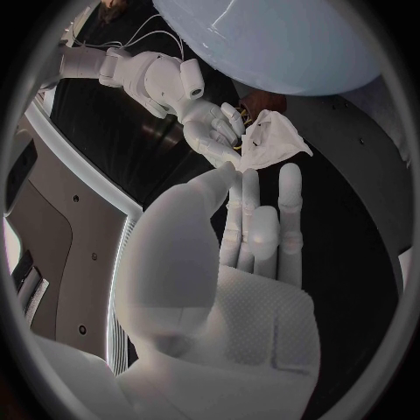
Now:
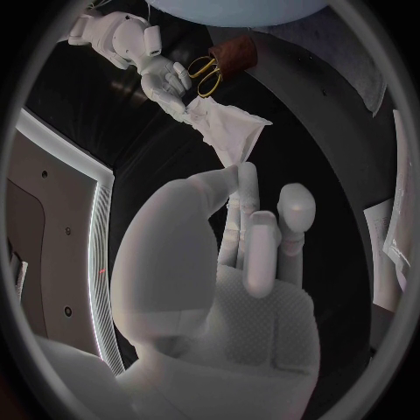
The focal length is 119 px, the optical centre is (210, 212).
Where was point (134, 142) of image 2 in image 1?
[164, 183]
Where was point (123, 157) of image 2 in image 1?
[153, 197]
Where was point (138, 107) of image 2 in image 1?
[169, 150]
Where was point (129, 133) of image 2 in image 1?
[159, 174]
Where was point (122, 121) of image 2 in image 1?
[153, 162]
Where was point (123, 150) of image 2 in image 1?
[154, 189]
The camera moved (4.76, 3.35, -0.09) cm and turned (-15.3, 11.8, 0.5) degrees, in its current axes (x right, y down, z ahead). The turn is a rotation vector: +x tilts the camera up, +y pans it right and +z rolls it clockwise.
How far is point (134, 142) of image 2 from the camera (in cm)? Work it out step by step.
Match in image 1: (164, 183)
Lens distortion: too large to triangulate
Estimated depth: about 107.0 cm
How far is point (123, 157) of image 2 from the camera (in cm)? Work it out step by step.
Match in image 1: (153, 197)
Lens distortion: too large to triangulate
Estimated depth: about 114.4 cm
